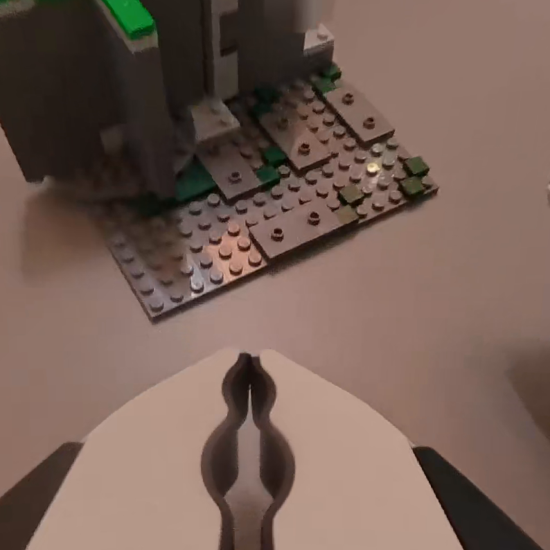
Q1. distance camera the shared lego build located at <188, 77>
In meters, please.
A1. 0.242 meters

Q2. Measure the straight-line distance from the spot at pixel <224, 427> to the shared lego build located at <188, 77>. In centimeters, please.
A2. 18.0 centimeters

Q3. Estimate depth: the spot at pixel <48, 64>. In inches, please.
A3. 7.8 inches

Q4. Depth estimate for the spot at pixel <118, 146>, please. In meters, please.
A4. 0.232 meters

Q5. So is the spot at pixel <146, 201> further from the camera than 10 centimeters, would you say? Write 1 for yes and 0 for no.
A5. 1

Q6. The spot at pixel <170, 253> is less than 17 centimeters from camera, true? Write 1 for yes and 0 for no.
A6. 0

